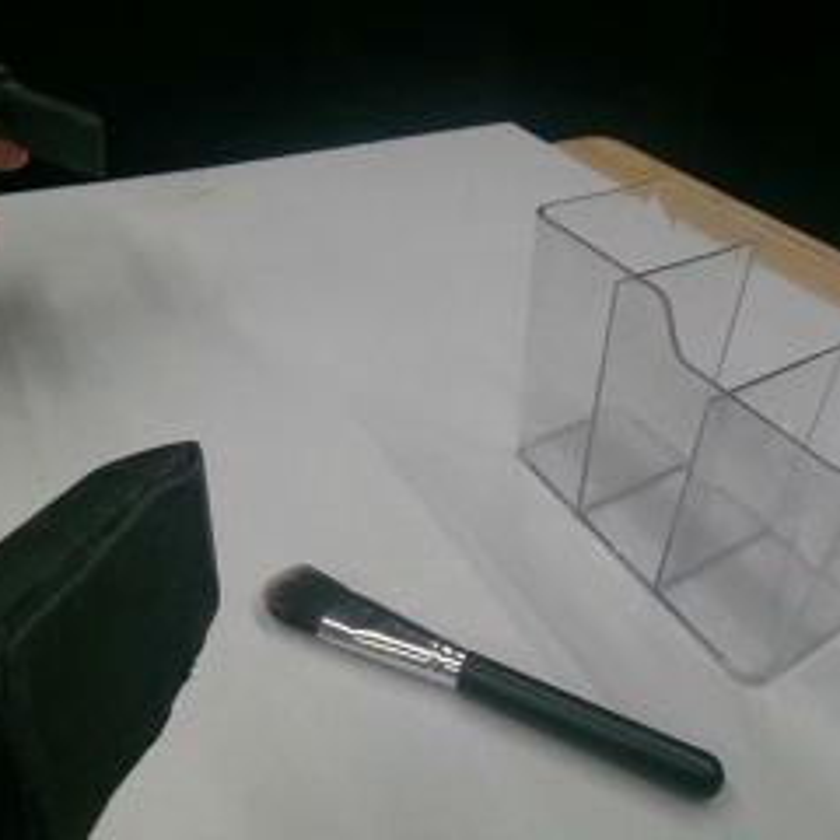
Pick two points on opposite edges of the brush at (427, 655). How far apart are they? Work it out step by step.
Real span ≈ 14.1 cm
Edges: (271, 582), (715, 790)
Span in pixels = sqrt((715 - 271)^2 + (790 - 582)^2) = 490 px
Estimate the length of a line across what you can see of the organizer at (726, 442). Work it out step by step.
Real span ≈ 11.6 cm
Edges: (623, 557), (799, 242)
Span in pixels = sqrt((799 - 623)^2 + (557 - 242)^2) = 361 px
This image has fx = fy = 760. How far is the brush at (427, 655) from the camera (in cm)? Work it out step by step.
Depth = focal length * real span / span in pixels = 760 * 14.1 / 490 = 21.9 cm
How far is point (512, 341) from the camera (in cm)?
37.3
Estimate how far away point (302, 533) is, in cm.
26.7
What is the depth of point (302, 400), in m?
0.33
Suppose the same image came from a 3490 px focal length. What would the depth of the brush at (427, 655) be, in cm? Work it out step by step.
Depth = focal length * real span / span in pixels = 3490 * 14.1 / 490 = 100.4 cm
